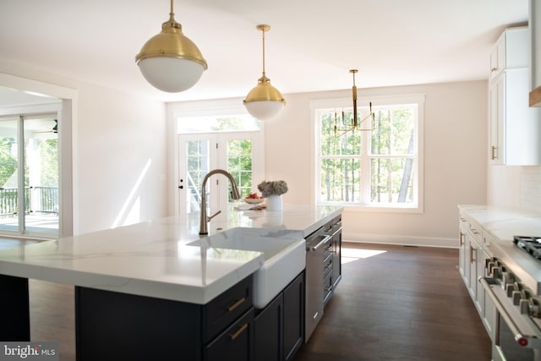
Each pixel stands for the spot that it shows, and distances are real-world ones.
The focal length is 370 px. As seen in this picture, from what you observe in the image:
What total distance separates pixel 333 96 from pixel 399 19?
2.97 m

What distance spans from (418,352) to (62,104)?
5382 mm

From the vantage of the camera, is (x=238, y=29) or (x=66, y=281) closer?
(x=66, y=281)

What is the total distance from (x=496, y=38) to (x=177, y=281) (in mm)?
4036

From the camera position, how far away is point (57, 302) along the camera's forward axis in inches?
135

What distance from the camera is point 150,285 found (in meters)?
1.26

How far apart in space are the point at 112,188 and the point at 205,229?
4456mm

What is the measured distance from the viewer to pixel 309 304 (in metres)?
2.54

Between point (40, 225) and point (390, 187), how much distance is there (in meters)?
6.22

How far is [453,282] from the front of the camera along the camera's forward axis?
3998mm

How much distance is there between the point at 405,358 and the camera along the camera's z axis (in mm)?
2461

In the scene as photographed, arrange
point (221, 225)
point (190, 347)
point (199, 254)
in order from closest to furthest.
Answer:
point (190, 347), point (199, 254), point (221, 225)

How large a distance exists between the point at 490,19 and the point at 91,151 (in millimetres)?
5330

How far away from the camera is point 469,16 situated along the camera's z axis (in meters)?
3.26

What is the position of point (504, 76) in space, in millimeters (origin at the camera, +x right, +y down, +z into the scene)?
(2043, -909, 3264)

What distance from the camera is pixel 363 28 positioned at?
3564 mm

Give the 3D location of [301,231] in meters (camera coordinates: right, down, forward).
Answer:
(0.19, 0.32, 2.36)

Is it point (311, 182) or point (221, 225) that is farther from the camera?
point (311, 182)

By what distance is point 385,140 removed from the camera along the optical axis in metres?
6.20

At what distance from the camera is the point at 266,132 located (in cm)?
675

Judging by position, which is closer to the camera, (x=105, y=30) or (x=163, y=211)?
(x=105, y=30)

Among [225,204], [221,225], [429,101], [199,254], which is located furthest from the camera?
[225,204]

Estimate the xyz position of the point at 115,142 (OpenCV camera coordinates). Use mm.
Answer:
(-2542, -623, 6117)
